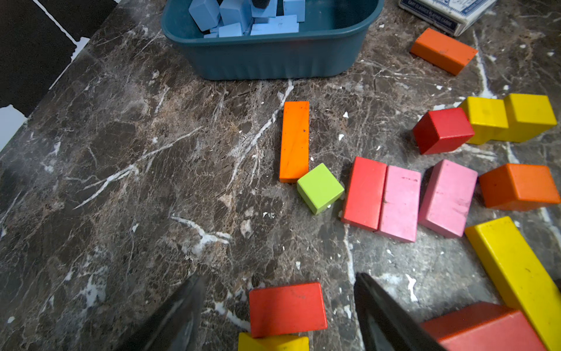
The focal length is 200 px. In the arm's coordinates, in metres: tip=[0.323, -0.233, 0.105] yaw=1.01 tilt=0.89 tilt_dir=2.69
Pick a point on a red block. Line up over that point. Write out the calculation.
Red block: at (287, 310)
Where the gripper would land: (290, 272)
Offset right in the picture: about -0.002 m
Offset up in the picture: about -0.025 m
Picture right, in the arm's axes = (cos(yaw), sin(yaw)) = (cos(1.01), sin(1.01)) = (0.532, 0.847)
Picture up, in the arm's axes = (-sin(yaw), cos(yaw)) = (-0.847, 0.532)
Move = offset right * picture right + offset up * picture up = -0.002 * (0.532, 0.847) + (-0.025) * (-0.847, 0.532) = (0.020, -0.015) m
New position = tip + move = (0.323, -0.233) + (0.020, -0.015) = (0.343, -0.248) m
Length of the move = sqrt(0.020^2 + (-0.015)^2) = 0.025 m
Already lined up (within 0.02 m)? 0.025 >= 0.02, so no
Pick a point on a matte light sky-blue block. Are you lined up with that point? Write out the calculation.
Matte light sky-blue block: at (211, 15)
Where the gripper would land: (290, 272)
Offset right in the picture: about -0.095 m
Offset up in the picture: about 0.302 m
Picture right, in the arm's axes = (cos(yaw), sin(yaw)) = (cos(1.01), sin(1.01)) = (0.532, 0.847)
Picture up, in the arm's axes = (-sin(yaw), cos(yaw)) = (-0.847, 0.532)
Move = offset right * picture right + offset up * picture up = -0.095 * (0.532, 0.847) + 0.302 * (-0.847, 0.532) = (-0.306, 0.080) m
New position = tip + move = (0.323, -0.233) + (-0.306, 0.080) = (0.017, -0.153) m
Length of the move = sqrt((-0.306)^2 + 0.080^2) = 0.316 m
Lined up (within 0.02 m)? 0.316 >= 0.02, so no
